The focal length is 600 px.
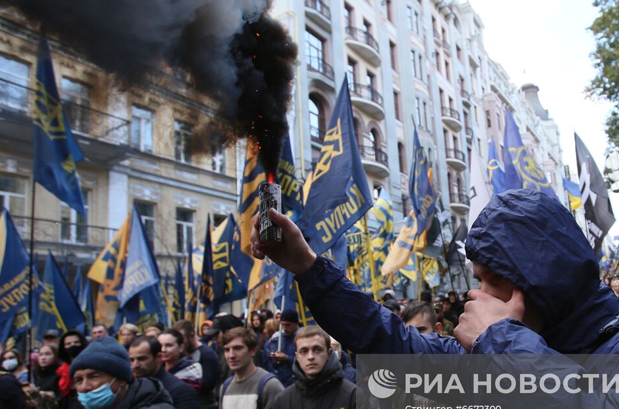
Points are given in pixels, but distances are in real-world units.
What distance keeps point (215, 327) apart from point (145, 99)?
16.4 ft

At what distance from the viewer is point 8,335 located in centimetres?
1015

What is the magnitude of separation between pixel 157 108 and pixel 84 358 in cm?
154

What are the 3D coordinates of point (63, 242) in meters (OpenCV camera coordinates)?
(-6.47, 0.99, 16.50)

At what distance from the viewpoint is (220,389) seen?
5.81m

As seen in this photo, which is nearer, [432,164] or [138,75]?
[138,75]

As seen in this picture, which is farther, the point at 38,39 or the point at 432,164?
the point at 432,164

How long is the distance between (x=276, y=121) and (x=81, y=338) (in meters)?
5.05

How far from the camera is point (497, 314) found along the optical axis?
4.96 feet

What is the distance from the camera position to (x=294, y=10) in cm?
1272

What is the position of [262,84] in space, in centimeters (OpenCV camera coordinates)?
(-26, -66, 333)

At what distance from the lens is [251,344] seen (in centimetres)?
504

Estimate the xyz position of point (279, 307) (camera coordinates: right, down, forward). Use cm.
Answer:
(-47, 167, 983)

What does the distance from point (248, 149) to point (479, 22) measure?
5623cm

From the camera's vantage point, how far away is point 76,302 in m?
10.5

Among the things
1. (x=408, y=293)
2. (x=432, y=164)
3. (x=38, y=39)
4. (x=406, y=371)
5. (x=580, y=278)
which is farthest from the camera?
(x=432, y=164)

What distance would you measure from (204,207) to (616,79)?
22051mm

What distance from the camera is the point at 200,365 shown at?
251 inches

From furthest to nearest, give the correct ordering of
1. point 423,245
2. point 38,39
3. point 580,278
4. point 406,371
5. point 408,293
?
point 408,293 → point 423,245 → point 38,39 → point 406,371 → point 580,278

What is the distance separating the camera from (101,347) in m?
3.75

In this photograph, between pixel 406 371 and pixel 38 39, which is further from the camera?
pixel 38 39

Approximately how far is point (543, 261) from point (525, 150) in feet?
30.6

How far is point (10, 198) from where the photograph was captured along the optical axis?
15.0 metres
